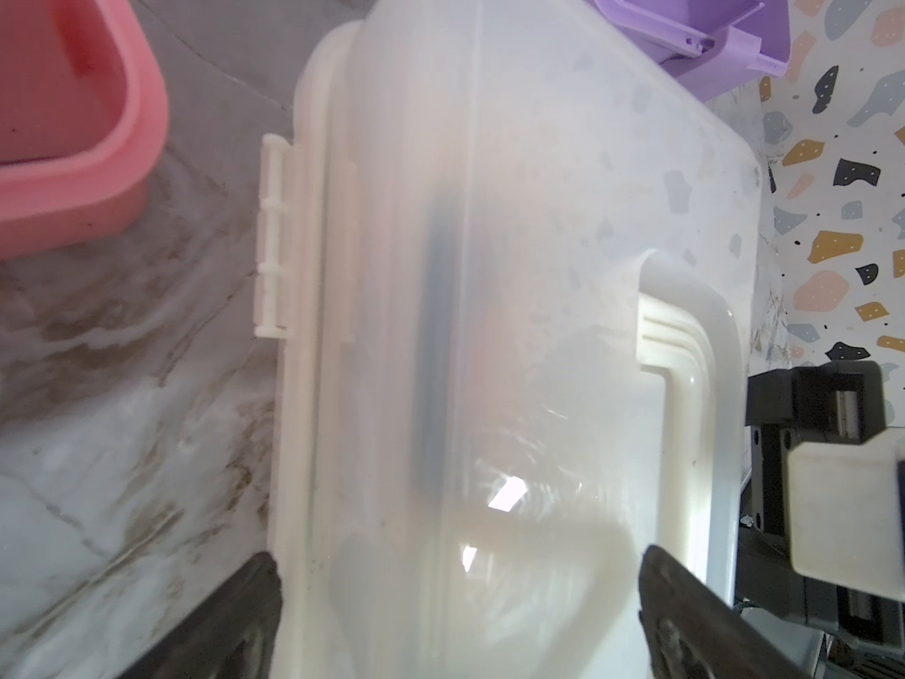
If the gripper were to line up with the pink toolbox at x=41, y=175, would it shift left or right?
Left
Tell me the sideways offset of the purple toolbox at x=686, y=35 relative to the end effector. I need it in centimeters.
12 centimeters to the right
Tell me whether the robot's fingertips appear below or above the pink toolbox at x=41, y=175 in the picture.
Below
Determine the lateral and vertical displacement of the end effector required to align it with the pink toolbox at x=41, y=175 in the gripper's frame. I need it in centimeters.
8 centimeters to the left and 8 centimeters up
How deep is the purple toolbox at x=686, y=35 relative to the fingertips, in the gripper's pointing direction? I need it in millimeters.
195 millimeters
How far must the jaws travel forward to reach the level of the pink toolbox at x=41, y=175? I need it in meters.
0.02 meters
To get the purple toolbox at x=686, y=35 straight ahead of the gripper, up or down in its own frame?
Up
